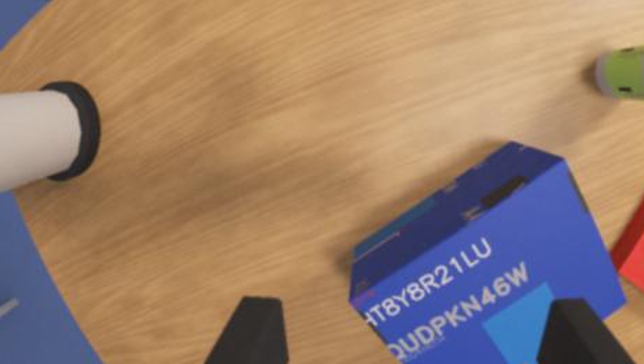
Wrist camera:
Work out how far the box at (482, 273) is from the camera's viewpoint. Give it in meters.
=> Close to 0.206 m.
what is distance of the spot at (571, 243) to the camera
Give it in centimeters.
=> 19.5 cm or so.
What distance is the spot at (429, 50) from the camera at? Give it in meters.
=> Roughly 0.272 m from the viewpoint.
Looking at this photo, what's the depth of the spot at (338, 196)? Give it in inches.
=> The camera is 11.9 in from the spot at (338, 196).
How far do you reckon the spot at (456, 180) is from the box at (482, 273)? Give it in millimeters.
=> About 92 mm apart.
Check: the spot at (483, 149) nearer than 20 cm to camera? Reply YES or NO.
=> NO
